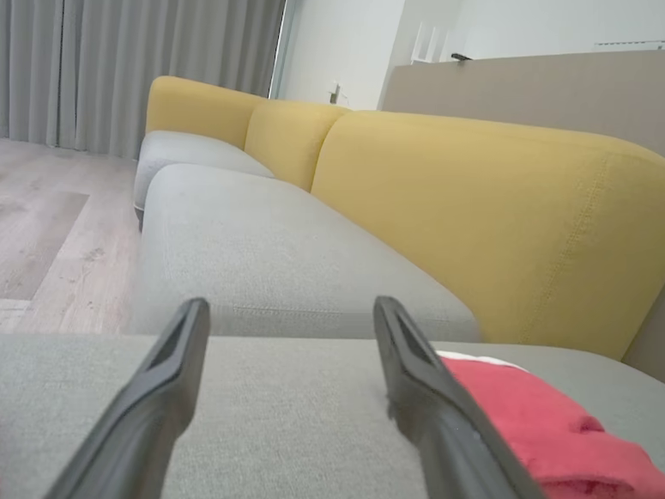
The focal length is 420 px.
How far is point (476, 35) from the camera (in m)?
1.654
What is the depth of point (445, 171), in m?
0.938
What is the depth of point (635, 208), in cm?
65.4
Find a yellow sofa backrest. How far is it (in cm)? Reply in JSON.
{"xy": [538, 214], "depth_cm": 70.8}
